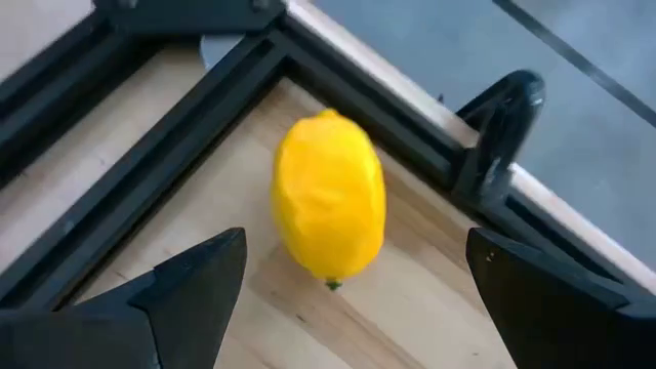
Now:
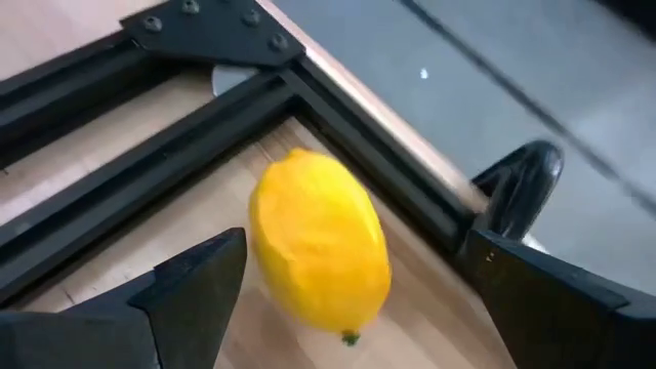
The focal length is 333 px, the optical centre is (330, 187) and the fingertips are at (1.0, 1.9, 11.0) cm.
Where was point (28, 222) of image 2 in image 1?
[71, 221]
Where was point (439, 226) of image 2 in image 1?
[433, 164]
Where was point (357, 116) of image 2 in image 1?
[345, 68]
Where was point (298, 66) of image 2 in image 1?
[283, 24]
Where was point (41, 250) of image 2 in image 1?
[89, 244]
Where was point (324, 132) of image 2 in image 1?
[316, 88]
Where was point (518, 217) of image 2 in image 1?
[505, 152]
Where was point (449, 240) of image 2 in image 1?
[443, 176]
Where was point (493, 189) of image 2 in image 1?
[480, 124]
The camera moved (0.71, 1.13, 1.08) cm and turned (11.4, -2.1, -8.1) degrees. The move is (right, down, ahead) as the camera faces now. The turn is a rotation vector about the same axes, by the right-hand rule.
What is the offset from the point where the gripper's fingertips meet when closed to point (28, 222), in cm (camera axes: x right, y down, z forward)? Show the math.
Match in image 1: (71, 221)
Lens distortion: small
Without the rotation = (71, 221) rotated by (-11.4, 2.1, 8.1) degrees = (76, 251)
Disparity in x = 76 - 28 = 48 px
Pixels from centre = 76 - 330 = -254 px
Depth = (focal length · move right - pixels from centre · move ahead) / disparity = (333 · 0.71 - (-254) · 1.08) / 48 = (236.43 - (-274.32)) / 48 = 510.75 / 48 = 10.6 cm
Right of the camera = (x - centre x) · depth / focal length = (28 - 330) · 10.6 / 333 = -9.6 cm
Down from the camera = (y - centre y) · depth / focal length = (222 - 187) · 10.6 / 333 = 1.1 cm
Offset = (right, down, depth) - fingertips = (-9.6, 1.1, 10.6) - (1.0, 1.9, 11.0) = (-10.6, -0.8, -0.4) cm
Would the fingertips close on that exact spot? no
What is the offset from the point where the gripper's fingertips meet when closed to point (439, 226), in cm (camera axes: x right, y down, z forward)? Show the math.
Match in image 1: (433, 164)
Lens distortion: small
Without the rotation = (433, 164) rotated by (-11.4, 2.1, 8.1) degrees = (445, 247)
Disparity in y = 247 - 226 = 21 px
Pixels from centre = 247 - 187 = 60 px
Depth = (focal length · move down - pixels from centre · move ahead) / disparity = (333 · 1.13 - 60 · 1.08) / 21 = (376.29 - 64.8) / 21 = 311.49 / 21 = 14.8 cm
Right of the camera = (x - centre x) · depth / focal length = (439 - 330) · 14.8 / 333 = 4.8 cm
Down from the camera = (y - centre y) · depth / focal length = (226 - 187) · 14.8 / 333 = 1.7 cm
Offset = (right, down, depth) - fingertips = (4.8, 1.7, 14.8) - (1.0, 1.9, 11.0) = (3.8, -0.2, 3.8) cm
Would the fingertips close on that exact spot? no
